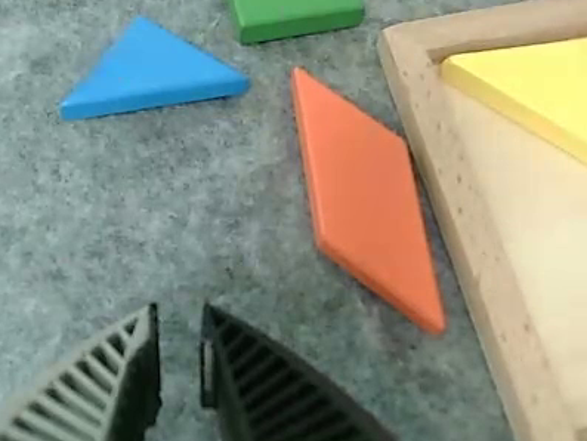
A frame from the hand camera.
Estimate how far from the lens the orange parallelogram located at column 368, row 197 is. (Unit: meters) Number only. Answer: 0.156
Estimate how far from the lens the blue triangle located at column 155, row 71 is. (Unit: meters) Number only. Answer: 0.161
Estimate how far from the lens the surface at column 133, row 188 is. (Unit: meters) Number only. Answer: 0.156
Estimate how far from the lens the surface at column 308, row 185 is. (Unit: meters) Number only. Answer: 0.161
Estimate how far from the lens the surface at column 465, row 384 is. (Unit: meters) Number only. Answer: 0.150
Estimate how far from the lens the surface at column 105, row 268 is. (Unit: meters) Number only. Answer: 0.150
